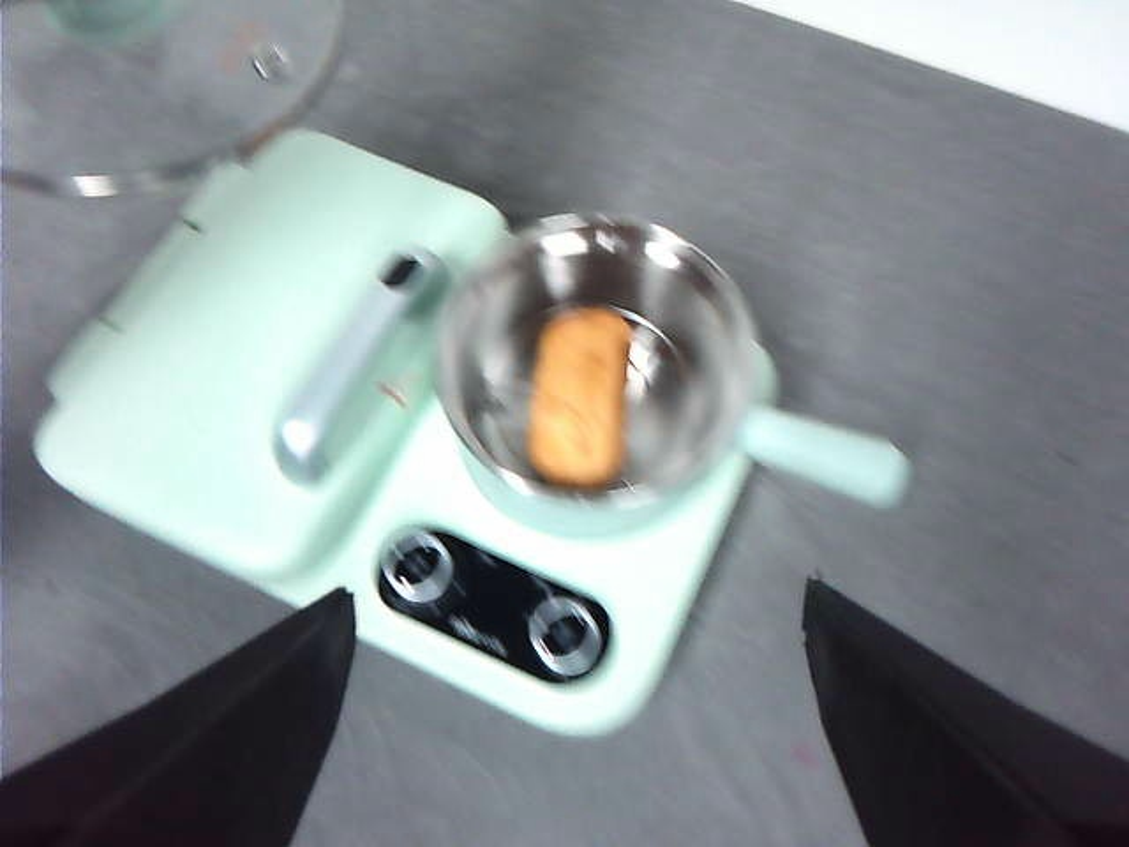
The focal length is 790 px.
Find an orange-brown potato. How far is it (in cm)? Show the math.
Position in the image: (577, 397)
Edge pixels: (529, 396), (626, 399)
Size in pixels = √((626 - 529)² + (399 - 396)²) = 97 px
True size ≈ 4.7 cm
Distance from the camera = focal length · true size / size in pixels = 790 · 4.7 / 97 = 38.3 cm
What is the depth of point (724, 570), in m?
0.488
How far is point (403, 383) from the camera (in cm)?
43.7
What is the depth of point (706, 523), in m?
0.443
